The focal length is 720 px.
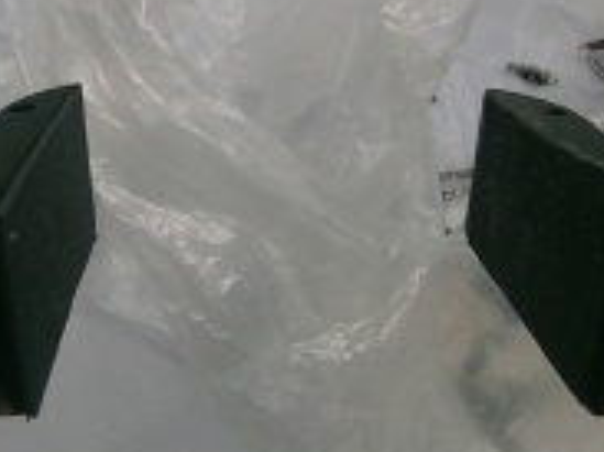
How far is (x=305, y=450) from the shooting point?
176 mm

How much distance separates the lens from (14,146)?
0.281 ft

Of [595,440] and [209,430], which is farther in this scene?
[595,440]

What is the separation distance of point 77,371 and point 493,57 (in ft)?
0.617

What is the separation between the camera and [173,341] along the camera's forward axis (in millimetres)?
183

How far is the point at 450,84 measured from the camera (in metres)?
0.257

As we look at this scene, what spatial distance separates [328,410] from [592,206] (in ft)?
0.340

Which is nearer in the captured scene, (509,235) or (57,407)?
(509,235)

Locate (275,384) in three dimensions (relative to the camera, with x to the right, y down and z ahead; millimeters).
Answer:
(-7, 38, 176)

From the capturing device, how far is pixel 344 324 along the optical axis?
0.586ft

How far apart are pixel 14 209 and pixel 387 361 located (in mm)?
123

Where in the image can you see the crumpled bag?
[394, 173]

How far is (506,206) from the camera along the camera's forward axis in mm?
107

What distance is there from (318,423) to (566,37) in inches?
7.57

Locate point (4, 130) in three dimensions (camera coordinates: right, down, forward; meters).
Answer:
(-0.039, -0.013, 0.091)

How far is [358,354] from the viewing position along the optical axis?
0.179m

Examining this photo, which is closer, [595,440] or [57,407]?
[57,407]

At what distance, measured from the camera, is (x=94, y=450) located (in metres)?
0.167
